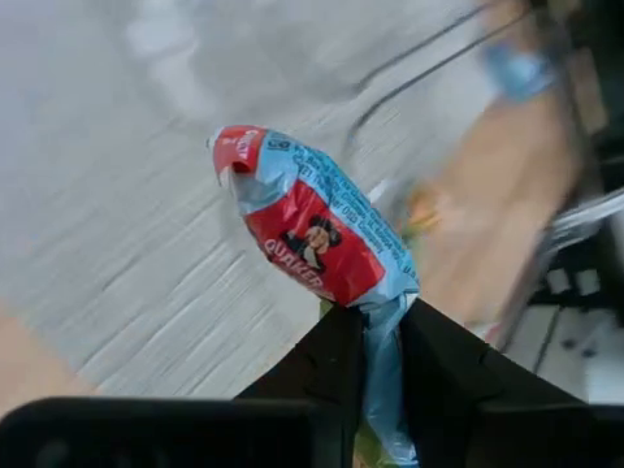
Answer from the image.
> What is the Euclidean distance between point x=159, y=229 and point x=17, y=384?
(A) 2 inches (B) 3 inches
(B) 3 inches
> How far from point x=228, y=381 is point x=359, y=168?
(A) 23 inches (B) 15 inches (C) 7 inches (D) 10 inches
(C) 7 inches
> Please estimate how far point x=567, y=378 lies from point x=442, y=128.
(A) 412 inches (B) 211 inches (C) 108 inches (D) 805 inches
(C) 108 inches
